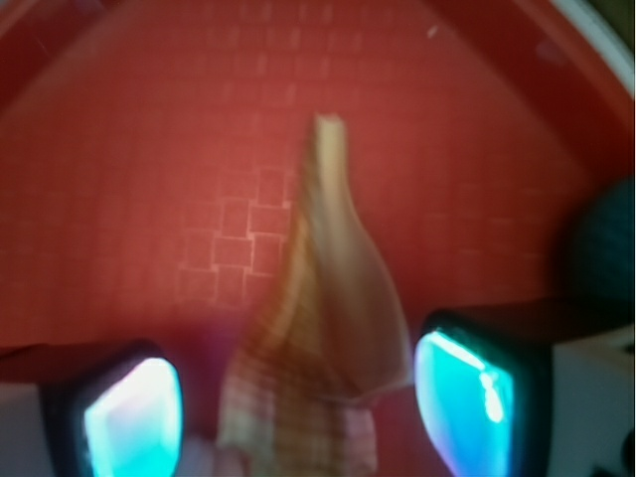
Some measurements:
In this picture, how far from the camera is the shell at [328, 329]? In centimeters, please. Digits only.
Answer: 7.7
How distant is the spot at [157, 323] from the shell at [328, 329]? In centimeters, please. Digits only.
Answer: 4.3
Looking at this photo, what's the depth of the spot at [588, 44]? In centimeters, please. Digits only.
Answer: 6.4
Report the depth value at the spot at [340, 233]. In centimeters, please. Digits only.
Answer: 7.8
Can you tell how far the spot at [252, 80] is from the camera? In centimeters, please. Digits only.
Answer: 8.4
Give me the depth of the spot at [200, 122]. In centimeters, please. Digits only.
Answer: 8.3
